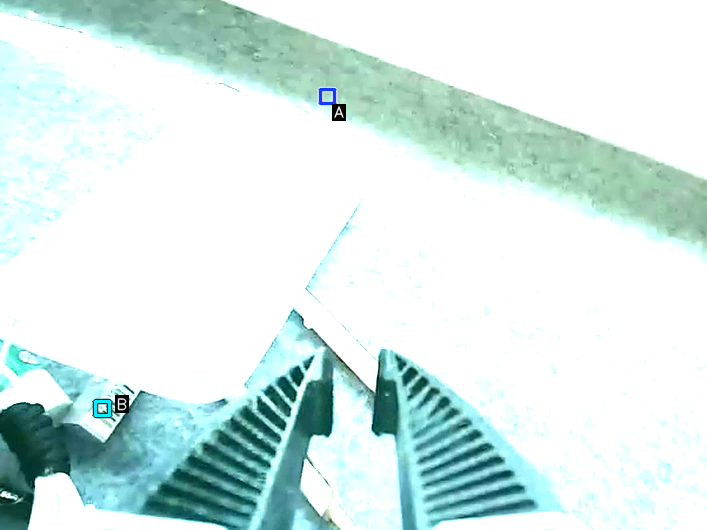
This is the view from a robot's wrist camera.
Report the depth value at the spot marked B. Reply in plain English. From the viewpoint of this photo, the spot marked B is 231 millimetres away.
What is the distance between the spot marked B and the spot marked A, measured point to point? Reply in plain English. The spot marked A lies at a distance from the spot marked B of about 300 millimetres.
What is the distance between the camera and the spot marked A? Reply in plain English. The estimated depth of the spot marked A from the camera is 437 millimetres.
